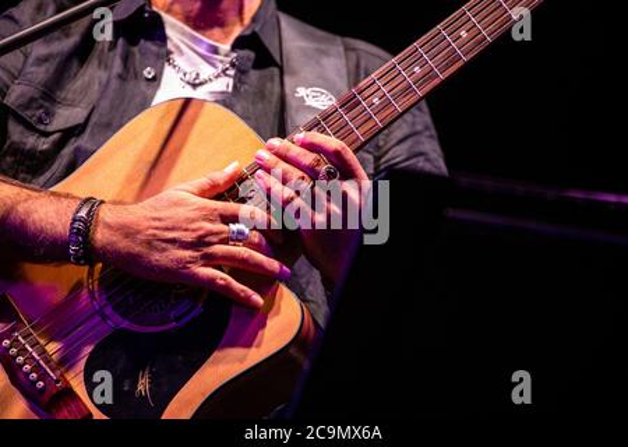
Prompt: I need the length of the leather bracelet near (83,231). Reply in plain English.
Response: Probably 0.064 m.

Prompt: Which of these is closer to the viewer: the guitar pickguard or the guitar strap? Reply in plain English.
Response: The guitar pickguard sits closer.

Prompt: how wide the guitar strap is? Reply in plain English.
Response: Probably around 0.075 m.

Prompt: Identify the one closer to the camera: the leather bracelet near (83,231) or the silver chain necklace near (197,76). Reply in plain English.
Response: The leather bracelet is nearer the lens.

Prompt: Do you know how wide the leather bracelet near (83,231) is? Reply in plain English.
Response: The leather bracelet near (83,231): about 0.019 m.

